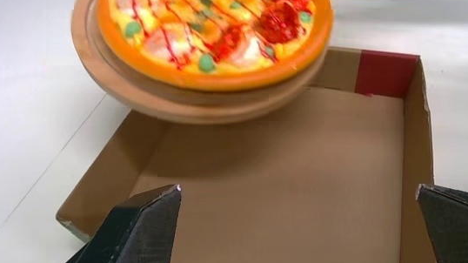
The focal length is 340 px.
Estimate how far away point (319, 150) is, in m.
0.27
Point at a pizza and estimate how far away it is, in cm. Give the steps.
Pixel: (200, 14)
Edge pixels: (109, 14), (314, 14)
Apparent size = 314 - 109 = 205 px
Real size ~ 13.7 cm
Depth = focal length * real size / apparent size = 340 * 13.7 / 205 = 22.7 cm
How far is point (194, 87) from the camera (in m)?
0.20
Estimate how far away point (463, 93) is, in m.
0.31
